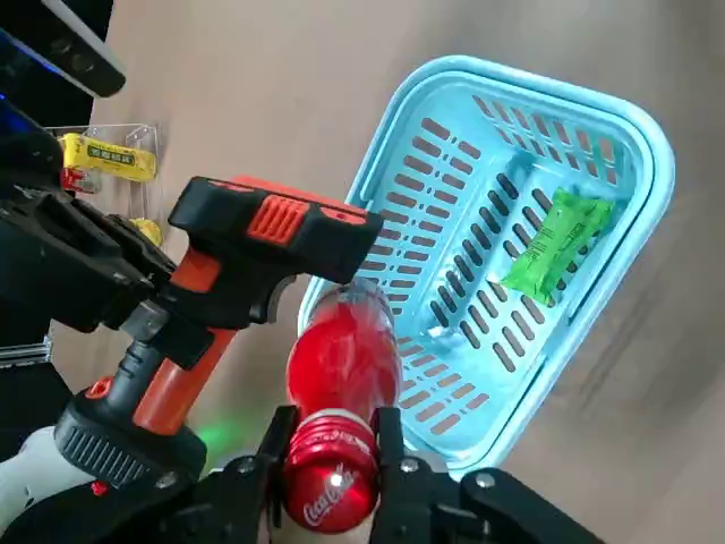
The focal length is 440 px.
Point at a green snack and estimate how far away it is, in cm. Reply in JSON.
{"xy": [555, 243], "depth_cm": 44.0}
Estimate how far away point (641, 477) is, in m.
0.43
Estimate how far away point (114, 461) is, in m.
0.26
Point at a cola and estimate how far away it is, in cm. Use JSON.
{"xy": [342, 357], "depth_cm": 16.6}
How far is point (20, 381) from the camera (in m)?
1.24
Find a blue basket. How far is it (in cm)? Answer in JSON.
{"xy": [634, 126], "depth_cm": 28.5}
